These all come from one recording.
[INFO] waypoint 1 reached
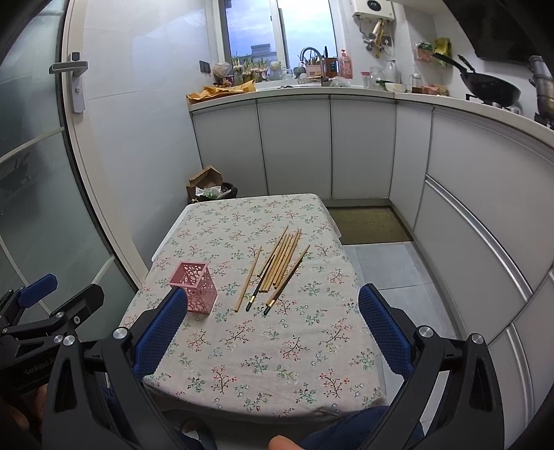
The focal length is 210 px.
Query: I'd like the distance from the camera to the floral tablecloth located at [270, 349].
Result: 373 millimeters
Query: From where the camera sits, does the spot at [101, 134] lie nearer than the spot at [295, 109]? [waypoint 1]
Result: Yes
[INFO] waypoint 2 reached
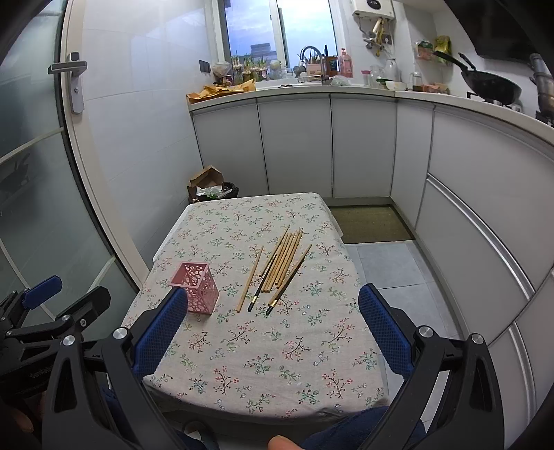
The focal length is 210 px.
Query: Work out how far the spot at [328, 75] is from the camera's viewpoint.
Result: 1246 millimeters
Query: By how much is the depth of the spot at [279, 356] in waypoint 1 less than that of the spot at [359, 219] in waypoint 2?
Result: 893 millimeters
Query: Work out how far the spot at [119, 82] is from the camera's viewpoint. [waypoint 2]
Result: 497 millimeters
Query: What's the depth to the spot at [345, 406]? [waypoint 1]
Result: 250 millimeters
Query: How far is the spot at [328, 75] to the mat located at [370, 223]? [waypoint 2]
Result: 1129 millimeters
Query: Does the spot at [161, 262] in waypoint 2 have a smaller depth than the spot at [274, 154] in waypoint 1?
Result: Yes
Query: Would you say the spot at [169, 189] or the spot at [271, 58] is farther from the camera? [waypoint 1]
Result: The spot at [271, 58]
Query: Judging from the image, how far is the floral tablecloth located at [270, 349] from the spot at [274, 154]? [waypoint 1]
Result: 1076 millimeters
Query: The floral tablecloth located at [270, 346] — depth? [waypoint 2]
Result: 376 millimeters
